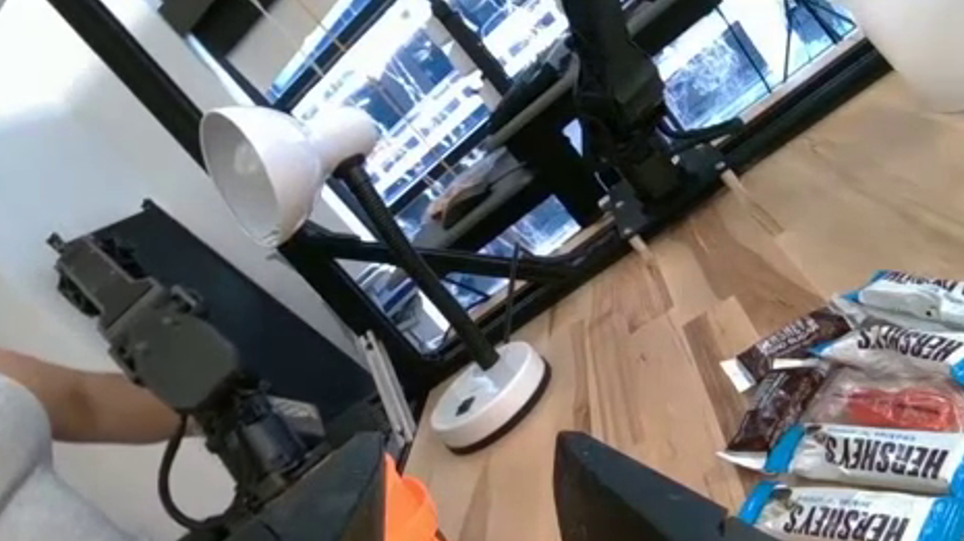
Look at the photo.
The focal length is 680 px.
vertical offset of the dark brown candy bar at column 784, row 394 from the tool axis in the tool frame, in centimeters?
Down: 9.9 cm.
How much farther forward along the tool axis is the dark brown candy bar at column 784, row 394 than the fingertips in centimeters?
24.0 cm.
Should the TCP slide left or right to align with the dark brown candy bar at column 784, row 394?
Right.
